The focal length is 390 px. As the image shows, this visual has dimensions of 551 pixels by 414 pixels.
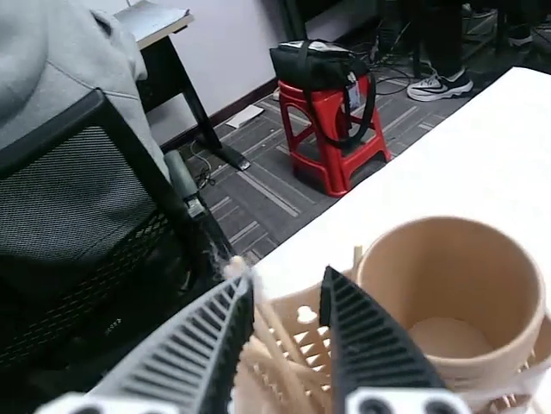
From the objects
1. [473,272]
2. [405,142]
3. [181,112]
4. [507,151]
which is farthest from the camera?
[181,112]

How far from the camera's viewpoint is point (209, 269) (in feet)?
2.729

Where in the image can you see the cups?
(448, 294)

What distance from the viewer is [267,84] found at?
230.0 cm

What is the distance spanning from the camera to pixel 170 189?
2.245 ft

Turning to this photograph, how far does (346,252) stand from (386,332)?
329 millimetres

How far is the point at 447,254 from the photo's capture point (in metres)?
0.204

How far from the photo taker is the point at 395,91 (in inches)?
79.33

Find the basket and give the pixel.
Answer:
(301,313)

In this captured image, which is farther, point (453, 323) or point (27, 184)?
point (27, 184)

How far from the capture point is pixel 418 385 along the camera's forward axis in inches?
3.17

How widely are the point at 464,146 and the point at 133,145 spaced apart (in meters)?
0.451

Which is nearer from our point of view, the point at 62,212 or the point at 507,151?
the point at 507,151

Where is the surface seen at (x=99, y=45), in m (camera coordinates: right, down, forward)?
(-0.346, -0.318, 0.766)

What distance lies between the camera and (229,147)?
200.5 cm

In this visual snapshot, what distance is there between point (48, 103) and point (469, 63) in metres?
1.929

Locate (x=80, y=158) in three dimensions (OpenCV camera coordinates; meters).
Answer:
(-0.265, -0.067, 0.530)

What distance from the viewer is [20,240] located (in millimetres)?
575

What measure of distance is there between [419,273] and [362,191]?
0.272 meters
